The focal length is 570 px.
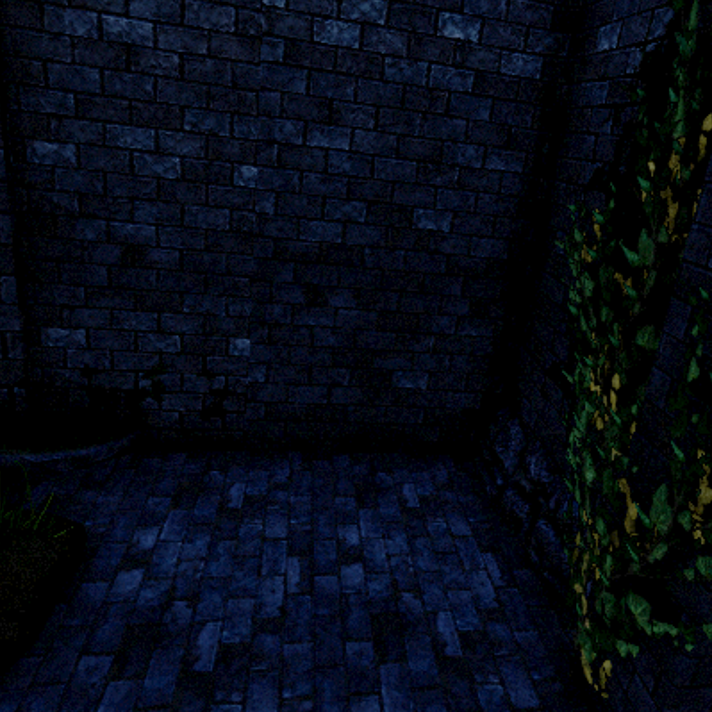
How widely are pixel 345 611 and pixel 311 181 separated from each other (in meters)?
3.28

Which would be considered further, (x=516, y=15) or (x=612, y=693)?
(x=516, y=15)

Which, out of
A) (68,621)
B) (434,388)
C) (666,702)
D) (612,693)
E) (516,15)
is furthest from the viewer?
(434,388)

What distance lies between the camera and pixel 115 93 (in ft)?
14.5

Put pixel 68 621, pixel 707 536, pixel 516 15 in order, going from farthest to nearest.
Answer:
pixel 516 15, pixel 68 621, pixel 707 536

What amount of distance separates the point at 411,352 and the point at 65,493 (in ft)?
10.1

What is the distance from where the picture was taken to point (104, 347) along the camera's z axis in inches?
204

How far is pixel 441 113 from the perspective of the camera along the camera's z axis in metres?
4.62

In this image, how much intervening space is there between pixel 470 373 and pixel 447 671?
107 inches

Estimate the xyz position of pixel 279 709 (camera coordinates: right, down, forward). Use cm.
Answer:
(-39, 192, 331)

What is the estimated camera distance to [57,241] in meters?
4.83

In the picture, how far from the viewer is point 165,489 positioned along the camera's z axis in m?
5.05

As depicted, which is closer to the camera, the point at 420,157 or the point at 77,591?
the point at 77,591

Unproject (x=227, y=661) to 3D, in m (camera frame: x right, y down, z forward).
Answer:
(-0.73, 1.78, 3.57)

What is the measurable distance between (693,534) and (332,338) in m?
3.47

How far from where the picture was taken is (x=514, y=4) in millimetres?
4331

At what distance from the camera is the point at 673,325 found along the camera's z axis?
2.66 metres

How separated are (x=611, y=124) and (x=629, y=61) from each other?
411mm

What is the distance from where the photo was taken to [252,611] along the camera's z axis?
12.9 ft

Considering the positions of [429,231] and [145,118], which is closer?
[145,118]

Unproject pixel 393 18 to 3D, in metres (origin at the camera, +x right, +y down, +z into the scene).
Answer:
(0.31, -2.65, 4.33)

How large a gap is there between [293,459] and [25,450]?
2161 millimetres

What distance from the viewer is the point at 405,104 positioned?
15.0 feet
